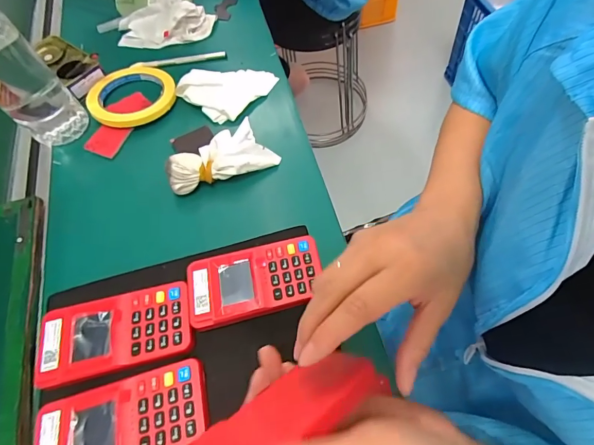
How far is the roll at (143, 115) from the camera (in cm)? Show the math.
Edges: (88, 111), (175, 82)
True size: about 11.4 cm
Size in the image = sqrt((175 - 88)^2 + (111 - 82)^2) = 92 px
Focal length: about 380 px
Depth = focal length * true size / size in the image = 380 * 11.4 / 92 = 47.1 cm
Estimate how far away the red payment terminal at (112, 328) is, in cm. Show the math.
Edges: (37, 352), (189, 317)
True size: about 13.6 cm
Size in the image = sqrt((189 - 37)^2 + (352 - 317)^2) = 156 px
Depth = focal length * true size / size in the image = 380 * 13.6 / 156 = 33.1 cm
